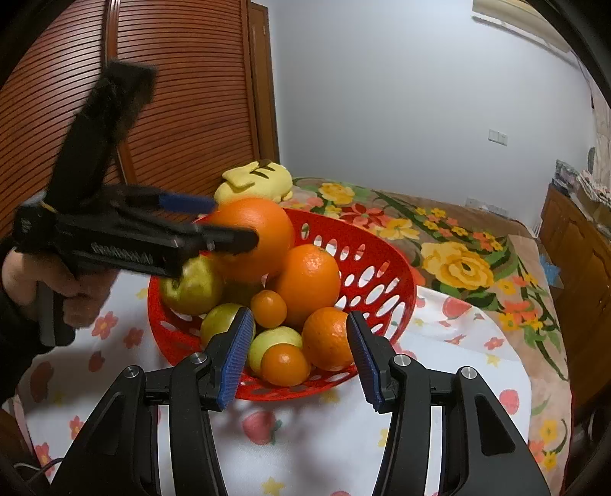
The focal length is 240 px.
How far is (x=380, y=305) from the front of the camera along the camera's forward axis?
0.207m

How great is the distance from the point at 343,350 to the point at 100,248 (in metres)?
0.158

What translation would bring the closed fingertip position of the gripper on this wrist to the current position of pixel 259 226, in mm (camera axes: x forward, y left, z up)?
(47, 31, 57)

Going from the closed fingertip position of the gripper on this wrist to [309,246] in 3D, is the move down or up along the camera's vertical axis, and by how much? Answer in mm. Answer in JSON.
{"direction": "up", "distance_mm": 43}

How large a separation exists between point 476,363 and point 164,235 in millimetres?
314

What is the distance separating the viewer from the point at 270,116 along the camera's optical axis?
185.8cm

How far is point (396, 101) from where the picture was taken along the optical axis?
1441 millimetres

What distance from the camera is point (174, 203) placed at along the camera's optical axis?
0.631 ft

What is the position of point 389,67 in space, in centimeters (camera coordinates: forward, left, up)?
(128.7, -69.7, 142.4)

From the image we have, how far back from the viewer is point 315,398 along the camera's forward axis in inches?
7.61

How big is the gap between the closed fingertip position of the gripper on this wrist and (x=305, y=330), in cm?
4.8

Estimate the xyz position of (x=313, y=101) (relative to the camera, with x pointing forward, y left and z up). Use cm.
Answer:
(176.3, -12.6, 133.4)

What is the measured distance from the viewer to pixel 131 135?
1.905 feet

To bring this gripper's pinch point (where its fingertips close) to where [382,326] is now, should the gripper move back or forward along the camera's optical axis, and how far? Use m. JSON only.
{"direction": "forward", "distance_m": 0.048}

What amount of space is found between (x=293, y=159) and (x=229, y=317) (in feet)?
7.376

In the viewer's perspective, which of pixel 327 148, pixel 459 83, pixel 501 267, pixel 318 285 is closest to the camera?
pixel 318 285

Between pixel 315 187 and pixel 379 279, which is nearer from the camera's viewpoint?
pixel 379 279

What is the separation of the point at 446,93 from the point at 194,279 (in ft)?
6.487

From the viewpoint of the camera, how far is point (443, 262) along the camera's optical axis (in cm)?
75.0

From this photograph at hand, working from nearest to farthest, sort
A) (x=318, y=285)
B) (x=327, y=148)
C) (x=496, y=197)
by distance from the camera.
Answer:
(x=318, y=285) < (x=496, y=197) < (x=327, y=148)

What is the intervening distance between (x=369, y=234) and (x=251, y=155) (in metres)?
1.101

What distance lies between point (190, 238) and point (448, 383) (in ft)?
0.446

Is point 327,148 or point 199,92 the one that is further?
point 327,148

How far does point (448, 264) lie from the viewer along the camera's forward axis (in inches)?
29.15

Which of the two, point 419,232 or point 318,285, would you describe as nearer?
point 318,285

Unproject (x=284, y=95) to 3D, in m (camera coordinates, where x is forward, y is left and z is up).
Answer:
(1.839, 0.134, 1.470)

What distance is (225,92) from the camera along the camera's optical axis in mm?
870
